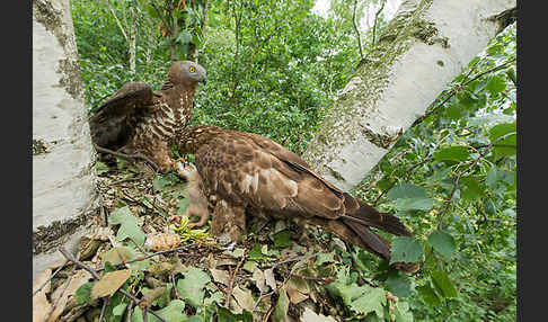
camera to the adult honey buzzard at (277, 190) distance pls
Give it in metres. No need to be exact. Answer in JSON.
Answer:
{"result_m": 0.50}
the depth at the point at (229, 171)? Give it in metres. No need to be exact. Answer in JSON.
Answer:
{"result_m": 0.55}
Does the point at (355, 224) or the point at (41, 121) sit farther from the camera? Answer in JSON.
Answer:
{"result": "point at (355, 224)"}
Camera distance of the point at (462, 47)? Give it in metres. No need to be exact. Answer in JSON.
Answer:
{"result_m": 0.43}
